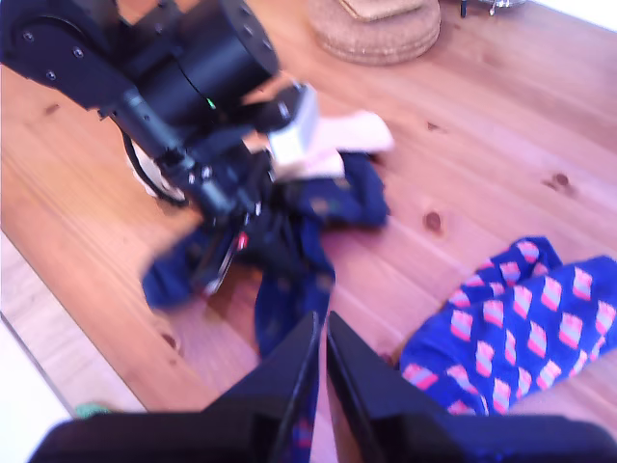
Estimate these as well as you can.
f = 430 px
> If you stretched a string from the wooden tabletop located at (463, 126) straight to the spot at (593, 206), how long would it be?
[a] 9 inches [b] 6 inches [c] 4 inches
[b] 6 inches
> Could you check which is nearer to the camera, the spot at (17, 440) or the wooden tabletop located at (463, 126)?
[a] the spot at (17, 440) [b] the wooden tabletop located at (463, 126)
[a] the spot at (17, 440)
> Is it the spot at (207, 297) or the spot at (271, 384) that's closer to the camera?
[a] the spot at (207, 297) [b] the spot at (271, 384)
[b] the spot at (271, 384)
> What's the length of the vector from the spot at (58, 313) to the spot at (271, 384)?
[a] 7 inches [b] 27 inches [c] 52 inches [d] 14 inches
[d] 14 inches
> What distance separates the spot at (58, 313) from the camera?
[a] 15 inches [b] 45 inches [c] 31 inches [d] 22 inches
[a] 15 inches
